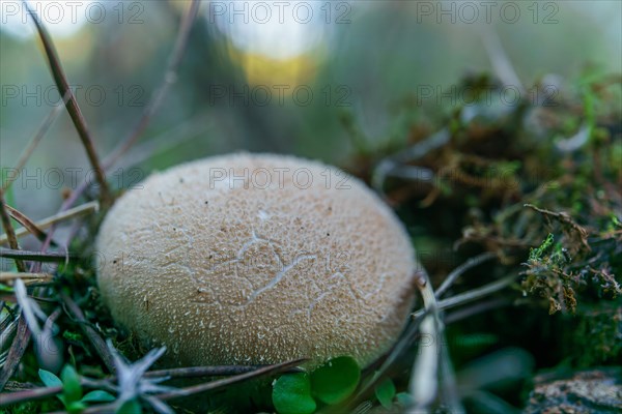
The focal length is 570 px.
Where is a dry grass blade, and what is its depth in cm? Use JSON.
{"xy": [230, 380], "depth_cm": 6.7}
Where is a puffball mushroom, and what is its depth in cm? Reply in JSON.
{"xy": [255, 262], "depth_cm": 7.2}
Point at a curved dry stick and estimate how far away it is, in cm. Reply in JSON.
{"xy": [462, 270], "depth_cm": 8.2}
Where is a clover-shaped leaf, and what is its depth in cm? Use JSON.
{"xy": [336, 380], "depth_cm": 7.0}
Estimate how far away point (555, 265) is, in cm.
6.9
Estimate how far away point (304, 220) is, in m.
0.077
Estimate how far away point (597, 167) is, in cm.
9.7
